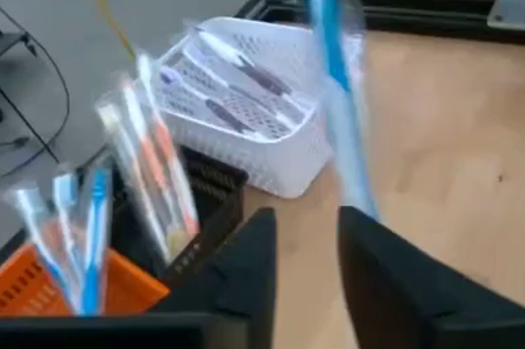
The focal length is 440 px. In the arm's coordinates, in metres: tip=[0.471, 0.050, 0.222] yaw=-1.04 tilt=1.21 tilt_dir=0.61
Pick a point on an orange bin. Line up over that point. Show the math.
Orange bin: pixel (18, 292)
Where the gripper would land: below the picture
Offset right in the picture ≈ -0.250 m
Offset up in the picture ≈ 0.117 m
Picture right, in the arm's axes = (cos(yaw), sin(yaw)) = (cos(-1.04), sin(-1.04)) = (0.506, -0.862)
Picture up, in the arm's axes = (-sin(yaw), cos(yaw)) = (0.862, 0.506)
Move = offset right * picture right + offset up * picture up = -0.250 * (0.506, -0.862) + 0.117 * (0.862, 0.506) = (-0.026, 0.275) m
Goal = tip + move = (0.471, 0.050) + (-0.026, 0.275) = (0.445, 0.325) m
Length of the move = sqrt((-0.026)^2 + 0.275^2) = 0.276 m
Lined up before moving (within 0.02 m)? 0.276 >= 0.02, so no
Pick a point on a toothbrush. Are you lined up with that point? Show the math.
Toothbrush: pixel (145, 70)
Where the gripper would land: below the picture
Offset right in the picture ≈ -0.140 m
Offset up in the picture ≈ 0.275 m
Picture right, in the arm's axes = (cos(yaw), sin(yaw)) = (cos(-1.04), sin(-1.04)) = (0.506, -0.862)
Picture up, in the arm's axes = (-sin(yaw), cos(yaw)) = (0.862, 0.506)
Move = offset right * picture right + offset up * picture up = -0.140 * (0.506, -0.862) + 0.275 * (0.862, 0.506) = (0.166, 0.260) m
Goal = tip + move = (0.471, 0.050) + (0.166, 0.260) = (0.637, 0.310) m
Length of the move = sqrt(0.166^2 + 0.260^2) = 0.308 m
Lined up (within 0.02 m)? 0.308 >= 0.02, so no
